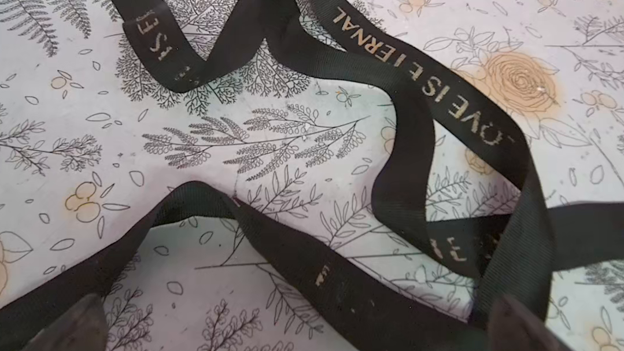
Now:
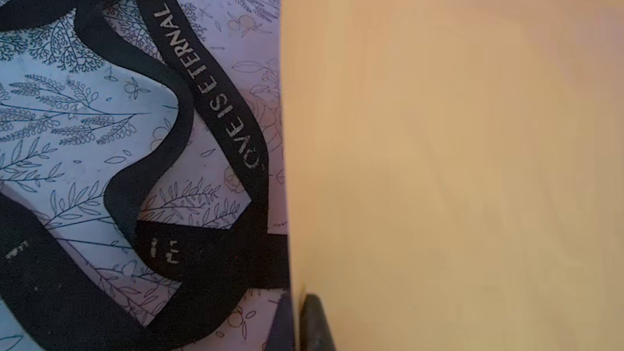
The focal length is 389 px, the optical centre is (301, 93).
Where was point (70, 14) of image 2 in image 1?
[263, 45]
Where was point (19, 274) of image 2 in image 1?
[333, 299]
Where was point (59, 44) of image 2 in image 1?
[266, 75]
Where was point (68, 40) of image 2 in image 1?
[272, 69]
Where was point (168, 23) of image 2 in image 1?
[348, 25]
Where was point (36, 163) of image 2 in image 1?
[295, 190]
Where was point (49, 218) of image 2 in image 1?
[328, 239]
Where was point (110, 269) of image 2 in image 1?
[404, 279]
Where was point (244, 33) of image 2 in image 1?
[419, 13]
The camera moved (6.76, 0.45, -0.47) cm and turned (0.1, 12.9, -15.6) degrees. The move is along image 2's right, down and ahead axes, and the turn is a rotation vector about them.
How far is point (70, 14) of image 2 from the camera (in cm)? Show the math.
Match in image 1: (263, 45)
Lens distortion: small
Corrected for the turn = (263, 45) rotated by (-0.1, -12.9, 15.6) degrees = (187, 22)
Disparity in x = 187 − 70 = 117 px
Pixels from centre = 187 − 301 = -114 px
Depth = (focal length × move right − pixels from centre × move ahead) / disparity = (389 × 6.76 − (-114) × (-0.47)) / 117 = (2629.64 − 53.58) / 117 = 2576.06 / 117 = 22.0 cm
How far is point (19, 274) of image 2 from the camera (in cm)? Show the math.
Match in image 1: (333, 299)
Lens distortion: small, but non-square pixels can throw off triangulation
Depth ≈ 14.8 cm
